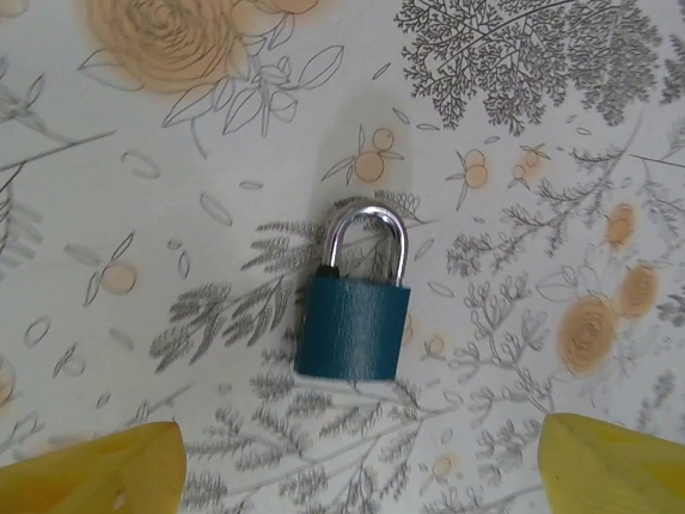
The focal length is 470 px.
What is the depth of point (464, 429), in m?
0.202
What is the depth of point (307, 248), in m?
0.161
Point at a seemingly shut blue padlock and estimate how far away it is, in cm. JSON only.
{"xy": [352, 319], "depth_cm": 15.5}
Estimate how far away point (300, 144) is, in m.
0.155
